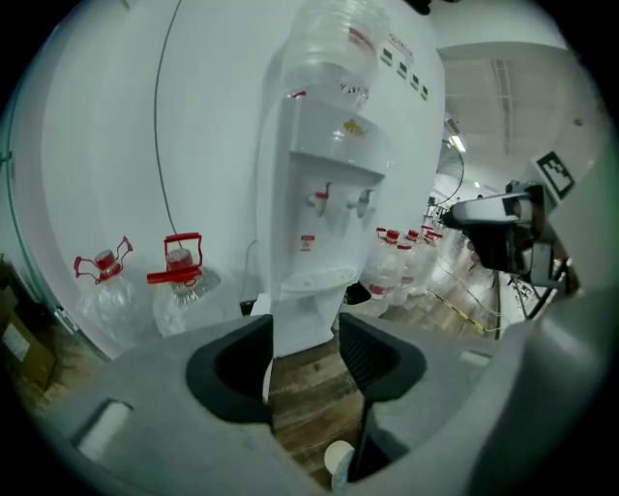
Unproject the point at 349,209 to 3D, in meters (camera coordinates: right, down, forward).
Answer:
(0.103, -0.090, 0.358)

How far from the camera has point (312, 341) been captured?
0.591m

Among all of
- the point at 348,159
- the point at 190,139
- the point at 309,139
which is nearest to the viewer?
the point at 309,139

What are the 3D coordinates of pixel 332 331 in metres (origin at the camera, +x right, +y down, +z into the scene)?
(0.121, 0.453, 0.692)

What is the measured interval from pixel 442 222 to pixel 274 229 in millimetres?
6736

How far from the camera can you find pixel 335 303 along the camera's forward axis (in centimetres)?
57.0

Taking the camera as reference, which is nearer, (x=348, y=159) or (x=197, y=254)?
(x=348, y=159)

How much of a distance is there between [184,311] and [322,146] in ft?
1.424

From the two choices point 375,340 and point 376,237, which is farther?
point 376,237

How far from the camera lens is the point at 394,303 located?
897mm

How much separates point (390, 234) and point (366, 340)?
0.742 meters

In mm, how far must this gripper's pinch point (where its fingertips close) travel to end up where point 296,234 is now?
237

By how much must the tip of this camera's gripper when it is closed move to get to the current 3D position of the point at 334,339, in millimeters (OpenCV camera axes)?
(119, 423, 545)

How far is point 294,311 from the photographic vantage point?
2.276 feet

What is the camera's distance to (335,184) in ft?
1.000

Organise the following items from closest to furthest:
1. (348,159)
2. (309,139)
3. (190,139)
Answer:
(309,139) → (348,159) → (190,139)

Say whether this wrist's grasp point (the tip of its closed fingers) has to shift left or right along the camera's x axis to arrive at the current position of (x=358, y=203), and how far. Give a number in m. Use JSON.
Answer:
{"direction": "right", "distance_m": 0.107}

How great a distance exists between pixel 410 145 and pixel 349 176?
76.8 centimetres

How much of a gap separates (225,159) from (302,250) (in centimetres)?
36.8

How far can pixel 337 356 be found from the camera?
22.56 inches

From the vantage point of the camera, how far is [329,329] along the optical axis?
648 millimetres

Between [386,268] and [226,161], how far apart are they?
0.761m

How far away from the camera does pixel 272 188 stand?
0.778 feet

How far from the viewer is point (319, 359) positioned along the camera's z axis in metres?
0.553

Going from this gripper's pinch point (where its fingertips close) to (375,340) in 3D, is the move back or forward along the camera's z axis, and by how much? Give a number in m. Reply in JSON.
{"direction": "back", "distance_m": 0.050}

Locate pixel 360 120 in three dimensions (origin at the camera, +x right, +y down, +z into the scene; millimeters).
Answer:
(102, -247, 229)

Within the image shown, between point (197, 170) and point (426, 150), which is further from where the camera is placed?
point (426, 150)
